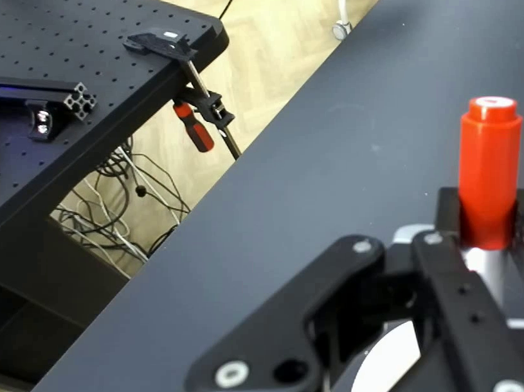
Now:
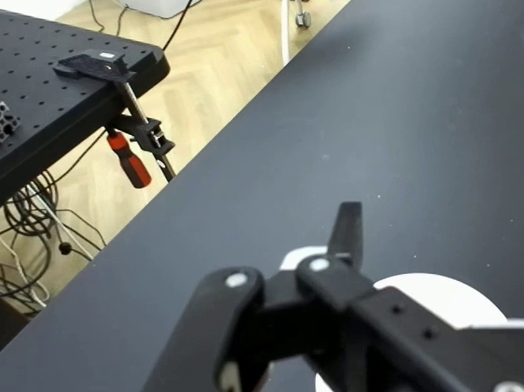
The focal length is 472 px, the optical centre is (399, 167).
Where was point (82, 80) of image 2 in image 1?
[149, 56]
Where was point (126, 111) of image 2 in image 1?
[189, 84]
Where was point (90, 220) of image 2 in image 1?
[161, 163]
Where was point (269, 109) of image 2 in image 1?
[322, 93]
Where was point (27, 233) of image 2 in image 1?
[107, 174]
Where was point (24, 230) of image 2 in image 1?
[105, 171]
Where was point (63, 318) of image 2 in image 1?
[140, 297]
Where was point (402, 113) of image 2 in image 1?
[454, 103]
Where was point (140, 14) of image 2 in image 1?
out of view
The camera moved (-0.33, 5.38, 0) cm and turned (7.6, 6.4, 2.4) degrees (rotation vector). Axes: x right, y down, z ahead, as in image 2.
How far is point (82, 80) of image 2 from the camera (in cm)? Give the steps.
In image 1: (149, 56)
Lens distortion: small
Corrected for the turn = (149, 56) rotated by (-7.6, -6.4, -2.4) degrees = (80, 127)
Shift in y = 127 − 80 = 47 px
Pixels from centre = 127 − 167 = -40 px
Depth = (focal length × move down − pixels from centre × move ahead) / shift = (472 × 5.38 − (-40) × 0) / 47 = (2539.36 − 0) / 47 = 2539.36 / 47 = 54.0 cm
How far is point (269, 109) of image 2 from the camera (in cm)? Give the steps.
In image 1: (322, 93)
Lens distortion: small
Corrected for the turn = (322, 93) rotated by (-7.6, -6.4, -2.4) degrees = (266, 160)
Shift in y = 160 − 109 = 51 px
Pixels from centre = 160 − 167 = -7 px
Depth = (focal length × move down − pixels from centre × move ahead) / shift = (472 × 5.38 − (-7) × 0) / 51 = (2539.36 − 0) / 51 = 2539.36 / 51 = 49.8 cm
